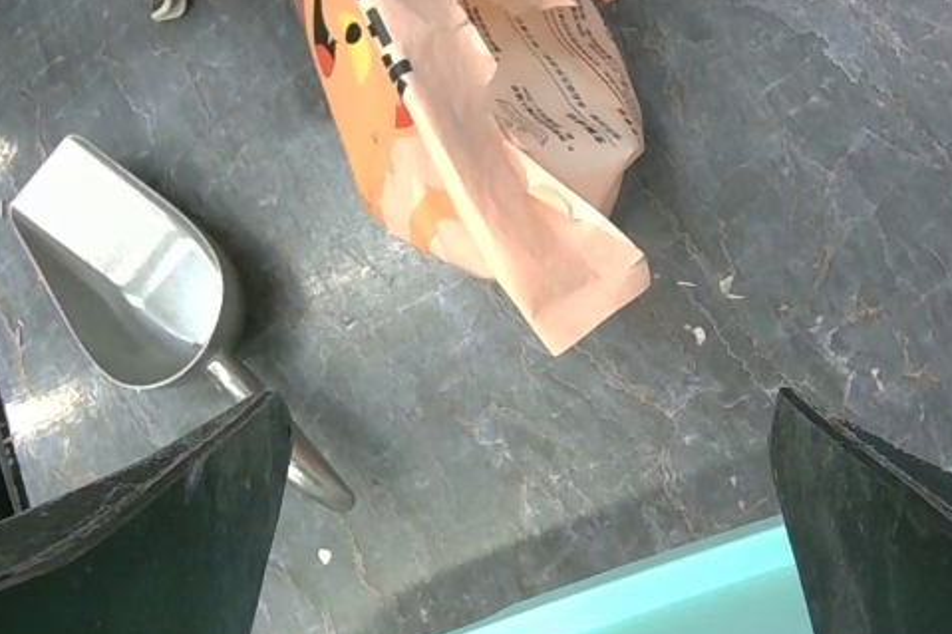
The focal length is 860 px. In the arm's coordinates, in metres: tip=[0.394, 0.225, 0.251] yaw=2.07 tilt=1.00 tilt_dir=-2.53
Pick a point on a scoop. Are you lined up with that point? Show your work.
Scoop: at (142, 285)
Where the gripper would land if lowered straight down: (627, 405)
Offset right in the image ≈ -0.244 m
Offset up in the image ≈ 0.064 m
Image right, in the arm's axes = (cos(yaw), sin(yaw)) = (cos(2.07), sin(2.07)) = (-0.479, 0.878)
Image up, in the arm's axes = (-sin(yaw), cos(yaw)) = (-0.878, -0.479)
Move = offset right × image right + offset up × image up = -0.244 × (-0.479, 0.878) + 0.064 × (-0.878, -0.479) = (0.061, -0.245) m
Goal = tip + move = (0.394, 0.225) + (0.061, -0.245) = (0.455, -0.020) m
Distance to move = √(0.061² + (-0.245)²) = 0.252 m
Lined up (within 0.02 m)? 0.252 ≥ 0.02, so no
